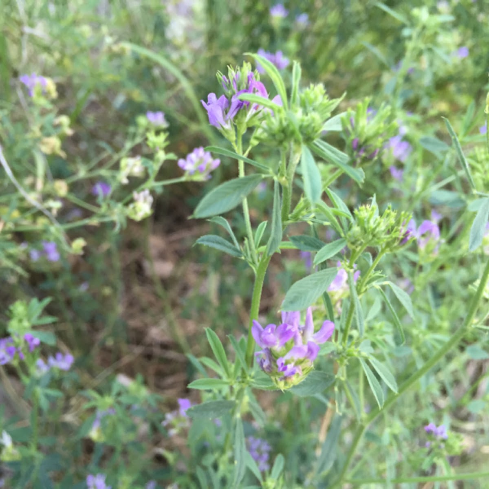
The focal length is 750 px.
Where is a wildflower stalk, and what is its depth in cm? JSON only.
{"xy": [245, 199], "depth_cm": 21.6}
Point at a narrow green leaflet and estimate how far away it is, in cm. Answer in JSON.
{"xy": [275, 222], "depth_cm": 20.2}
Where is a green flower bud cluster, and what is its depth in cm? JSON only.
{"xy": [297, 119], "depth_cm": 19.9}
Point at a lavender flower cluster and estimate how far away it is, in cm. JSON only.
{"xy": [289, 347], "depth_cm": 22.6}
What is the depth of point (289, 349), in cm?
22.5
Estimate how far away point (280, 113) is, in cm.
19.9
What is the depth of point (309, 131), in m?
0.199
